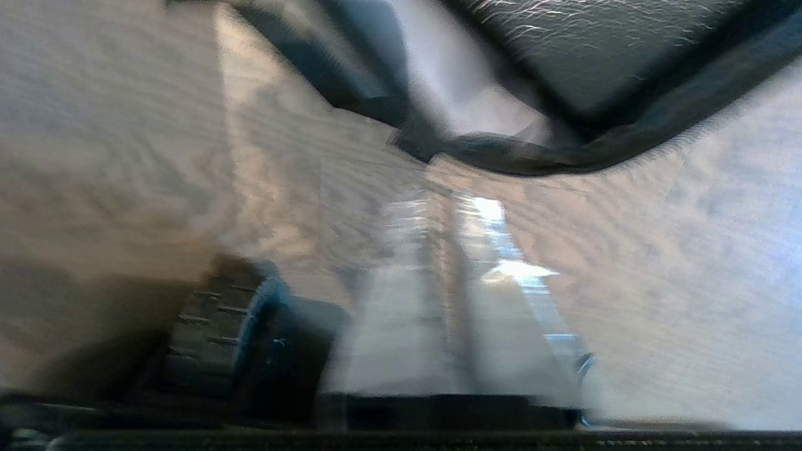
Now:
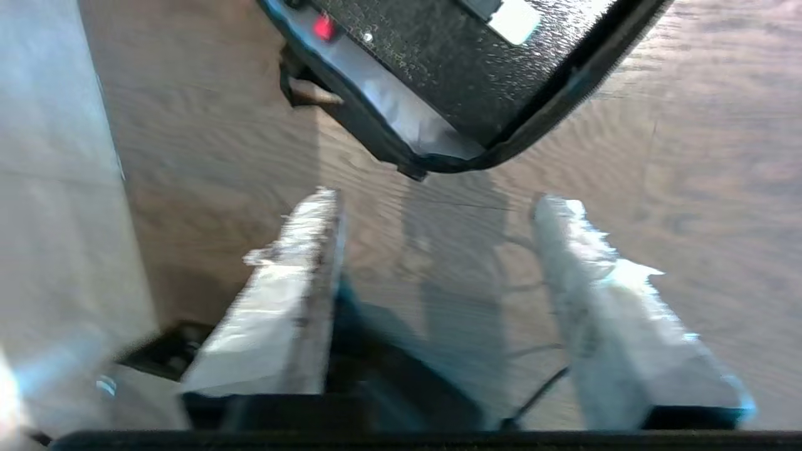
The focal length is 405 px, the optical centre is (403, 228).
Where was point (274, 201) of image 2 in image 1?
[148, 158]
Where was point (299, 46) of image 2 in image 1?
out of view
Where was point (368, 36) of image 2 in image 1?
out of view
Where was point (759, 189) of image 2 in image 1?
out of view
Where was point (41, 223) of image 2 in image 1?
out of view
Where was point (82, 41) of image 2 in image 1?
out of view
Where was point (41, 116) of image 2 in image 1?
out of view
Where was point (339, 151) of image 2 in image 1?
[259, 83]
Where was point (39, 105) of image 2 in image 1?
out of view
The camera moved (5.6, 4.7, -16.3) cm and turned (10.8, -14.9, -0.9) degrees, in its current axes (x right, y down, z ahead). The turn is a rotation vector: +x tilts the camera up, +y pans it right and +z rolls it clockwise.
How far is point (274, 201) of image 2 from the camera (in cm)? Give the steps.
In image 1: (148, 158)
Lens distortion: small
Corrected for the turn = (148, 158) rotated by (-10.8, 14.9, 0.9) degrees = (280, 236)
Parallax in y = 236 − 201 = 35 px
Pixels from centre = 236 − 228 = 8 px
Depth = (focal length × move down − pixels from centre × move ahead) ÷ parallax = (405 × 4.7 − 8 × (-16.3)) ÷ 35 = (1903.5 − (-130.4)) ÷ 35 = 2033.9 ÷ 35 = 58.1 cm
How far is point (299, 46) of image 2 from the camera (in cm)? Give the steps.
In image 1: out of view, so can't triangulate
Depth by eye ≈ 32.9 cm
